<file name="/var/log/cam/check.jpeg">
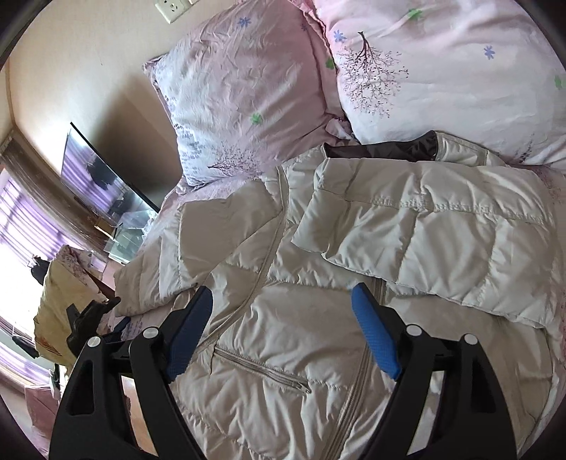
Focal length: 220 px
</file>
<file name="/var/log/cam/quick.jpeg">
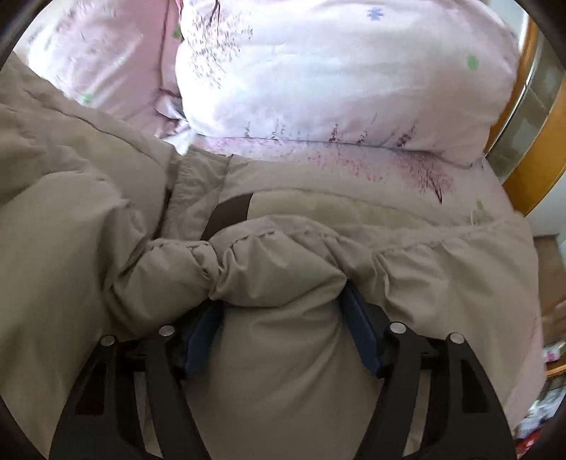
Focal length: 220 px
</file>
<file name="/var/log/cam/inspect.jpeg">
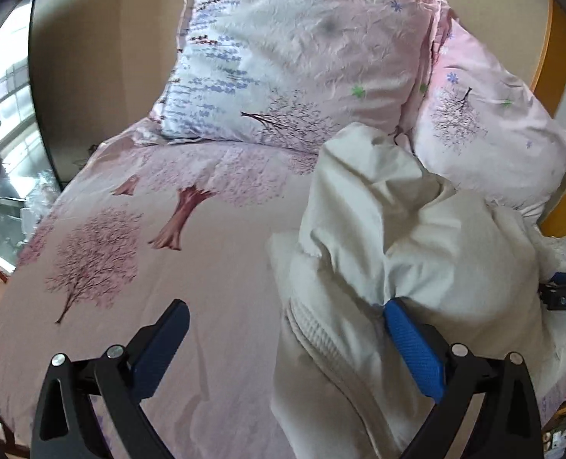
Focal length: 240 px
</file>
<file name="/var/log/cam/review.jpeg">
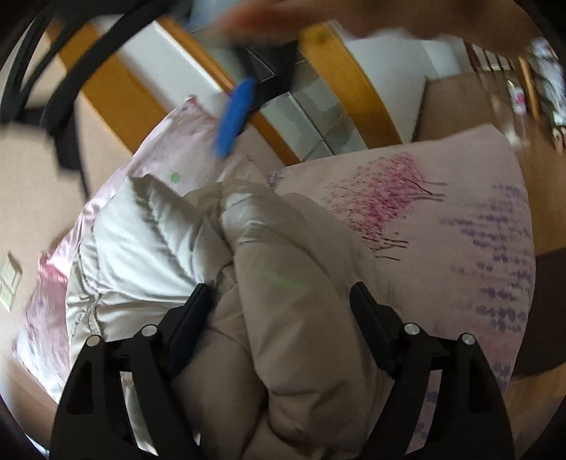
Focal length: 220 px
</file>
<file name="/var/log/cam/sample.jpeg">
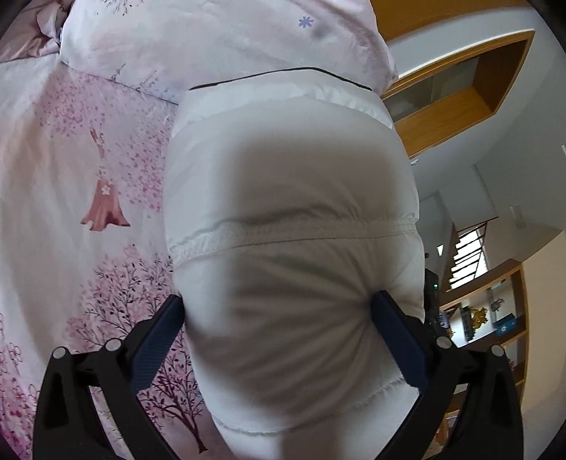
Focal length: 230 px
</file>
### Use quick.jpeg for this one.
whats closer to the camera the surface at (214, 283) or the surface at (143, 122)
surface at (214, 283)

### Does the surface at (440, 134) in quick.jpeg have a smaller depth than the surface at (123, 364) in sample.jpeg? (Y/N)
N.

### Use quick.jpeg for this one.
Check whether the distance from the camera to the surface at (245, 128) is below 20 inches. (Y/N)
Y.

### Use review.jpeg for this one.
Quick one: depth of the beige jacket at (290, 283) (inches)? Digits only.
3.4

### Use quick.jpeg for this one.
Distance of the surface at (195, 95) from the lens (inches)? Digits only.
9.6

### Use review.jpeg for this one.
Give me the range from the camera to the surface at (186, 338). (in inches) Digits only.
2.8

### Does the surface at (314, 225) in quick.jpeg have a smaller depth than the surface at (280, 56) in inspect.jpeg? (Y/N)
Y.

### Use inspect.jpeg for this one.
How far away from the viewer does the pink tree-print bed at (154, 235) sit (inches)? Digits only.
8.6

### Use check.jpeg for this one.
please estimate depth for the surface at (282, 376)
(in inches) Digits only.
6.7

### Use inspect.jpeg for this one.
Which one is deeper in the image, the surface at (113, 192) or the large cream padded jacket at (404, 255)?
surface at (113, 192)

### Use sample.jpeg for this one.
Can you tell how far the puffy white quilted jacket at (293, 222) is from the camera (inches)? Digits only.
3.7

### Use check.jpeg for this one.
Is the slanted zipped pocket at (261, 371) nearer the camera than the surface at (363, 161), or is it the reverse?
slanted zipped pocket at (261, 371)

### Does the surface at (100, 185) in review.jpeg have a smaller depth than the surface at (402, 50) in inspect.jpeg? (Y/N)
N.

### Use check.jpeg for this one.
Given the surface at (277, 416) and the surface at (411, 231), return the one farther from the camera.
surface at (411, 231)

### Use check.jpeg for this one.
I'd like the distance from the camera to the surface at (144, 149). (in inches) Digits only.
29.0

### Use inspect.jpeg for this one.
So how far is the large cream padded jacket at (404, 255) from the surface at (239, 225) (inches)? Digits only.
7.0

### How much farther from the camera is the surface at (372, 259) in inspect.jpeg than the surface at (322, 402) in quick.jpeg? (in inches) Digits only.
1.5

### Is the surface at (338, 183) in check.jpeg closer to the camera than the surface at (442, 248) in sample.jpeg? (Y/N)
Y.

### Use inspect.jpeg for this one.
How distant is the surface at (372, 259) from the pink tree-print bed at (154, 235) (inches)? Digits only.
8.2

